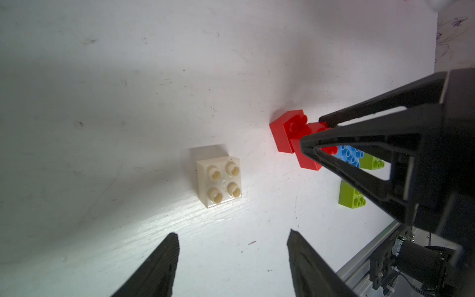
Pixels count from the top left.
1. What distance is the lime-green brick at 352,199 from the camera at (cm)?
approximately 23.5 cm
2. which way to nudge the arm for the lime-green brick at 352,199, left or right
right
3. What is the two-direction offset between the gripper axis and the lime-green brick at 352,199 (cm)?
right 16.6 cm / down 8.1 cm
